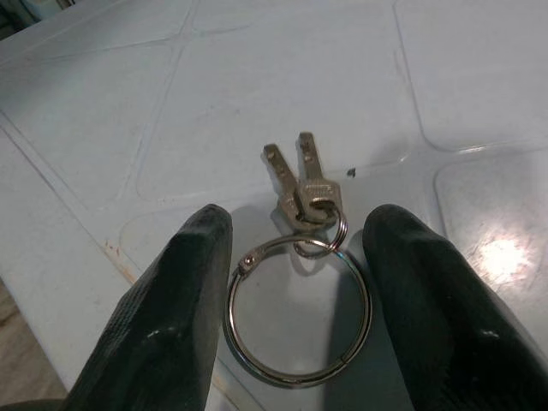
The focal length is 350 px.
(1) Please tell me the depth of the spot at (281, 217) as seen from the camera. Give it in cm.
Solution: It's roughly 11.3 centimeters from the lens.
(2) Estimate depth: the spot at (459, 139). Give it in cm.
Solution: Roughly 11.8 centimeters.
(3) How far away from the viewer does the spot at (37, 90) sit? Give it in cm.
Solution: Its depth is about 17.4 centimeters.
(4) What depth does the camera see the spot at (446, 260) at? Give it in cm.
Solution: About 7.2 centimeters from the camera.
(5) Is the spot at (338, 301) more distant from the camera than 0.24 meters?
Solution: No.
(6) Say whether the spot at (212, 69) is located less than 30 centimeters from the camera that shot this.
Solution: Yes.
